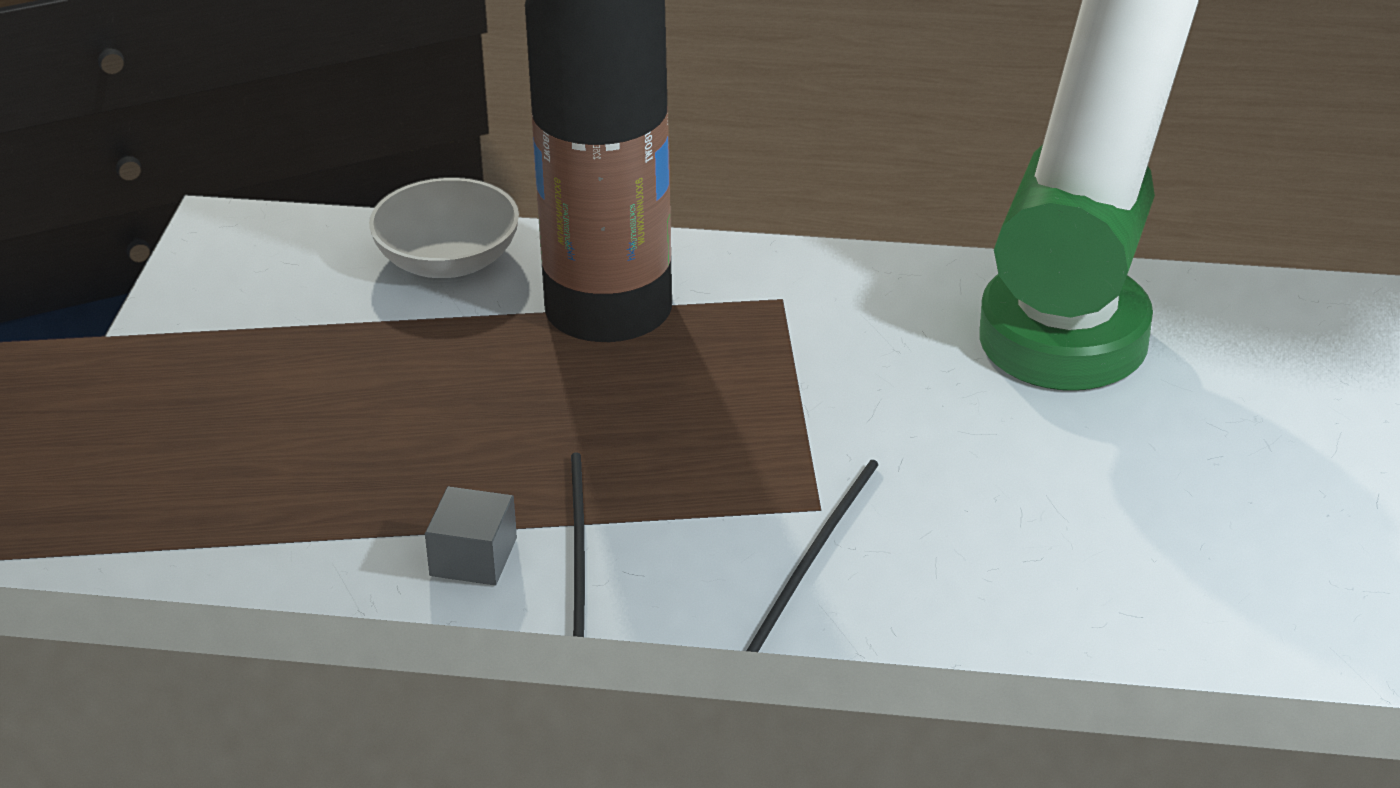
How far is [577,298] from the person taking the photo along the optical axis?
5.142ft

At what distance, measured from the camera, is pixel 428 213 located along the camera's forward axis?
5.543ft

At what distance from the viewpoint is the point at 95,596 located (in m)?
0.696

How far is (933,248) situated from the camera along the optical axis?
5.476 ft

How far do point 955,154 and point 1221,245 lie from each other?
0.418m

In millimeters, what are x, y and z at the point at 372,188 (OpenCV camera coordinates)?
(-406, -255, 2926)

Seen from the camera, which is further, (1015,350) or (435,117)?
(435,117)

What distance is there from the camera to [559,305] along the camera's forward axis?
1582 millimetres

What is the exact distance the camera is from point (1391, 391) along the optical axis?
1.532 m

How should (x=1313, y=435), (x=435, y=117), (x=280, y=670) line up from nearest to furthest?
1. (x=280, y=670)
2. (x=1313, y=435)
3. (x=435, y=117)

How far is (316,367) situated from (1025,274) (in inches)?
18.51

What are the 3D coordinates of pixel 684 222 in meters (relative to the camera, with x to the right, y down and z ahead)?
(-0.022, -0.238, 3.277)

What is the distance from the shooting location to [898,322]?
159.9 centimetres

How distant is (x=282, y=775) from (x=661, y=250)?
0.892 m

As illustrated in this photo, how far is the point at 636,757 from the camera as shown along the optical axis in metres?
0.678

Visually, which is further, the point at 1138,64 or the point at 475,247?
the point at 475,247

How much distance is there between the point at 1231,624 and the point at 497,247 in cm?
56.8
